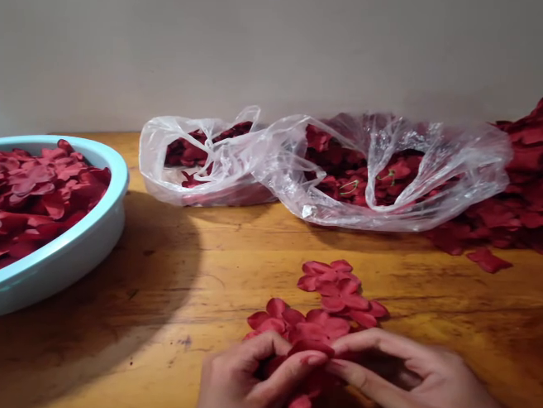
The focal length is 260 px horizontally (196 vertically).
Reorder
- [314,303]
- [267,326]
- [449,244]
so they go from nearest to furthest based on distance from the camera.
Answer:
[267,326] → [314,303] → [449,244]

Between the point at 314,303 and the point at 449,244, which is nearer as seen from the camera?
the point at 314,303

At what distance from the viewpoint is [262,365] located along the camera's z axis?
0.161 metres

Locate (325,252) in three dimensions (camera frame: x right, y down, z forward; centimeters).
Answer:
(6.9, 8.5, 33.6)

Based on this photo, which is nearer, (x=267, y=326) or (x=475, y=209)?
(x=267, y=326)

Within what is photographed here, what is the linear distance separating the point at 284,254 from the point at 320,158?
0.233 m

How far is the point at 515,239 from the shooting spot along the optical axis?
34.8 centimetres

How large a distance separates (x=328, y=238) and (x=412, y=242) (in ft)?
0.356

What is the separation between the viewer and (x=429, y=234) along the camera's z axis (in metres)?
0.362

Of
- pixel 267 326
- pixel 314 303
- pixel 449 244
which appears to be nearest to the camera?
pixel 267 326

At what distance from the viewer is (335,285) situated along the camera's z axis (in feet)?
0.931

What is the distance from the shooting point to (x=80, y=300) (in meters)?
0.261

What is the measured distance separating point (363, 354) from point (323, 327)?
0.177 feet

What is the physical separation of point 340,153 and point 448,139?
150mm

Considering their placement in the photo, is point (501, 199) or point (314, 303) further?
point (501, 199)

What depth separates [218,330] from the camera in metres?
0.240

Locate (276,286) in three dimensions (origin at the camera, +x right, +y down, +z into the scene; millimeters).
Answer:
(5, 127, 288)

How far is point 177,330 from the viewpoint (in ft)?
0.778

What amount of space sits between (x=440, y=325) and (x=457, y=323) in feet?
0.058

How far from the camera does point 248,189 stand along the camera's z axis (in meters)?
0.400

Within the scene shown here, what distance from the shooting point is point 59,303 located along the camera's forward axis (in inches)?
10.07

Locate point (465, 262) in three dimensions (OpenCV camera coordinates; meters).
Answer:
(0.235, 0.097, 0.328)

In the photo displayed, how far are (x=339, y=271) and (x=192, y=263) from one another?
0.589 feet
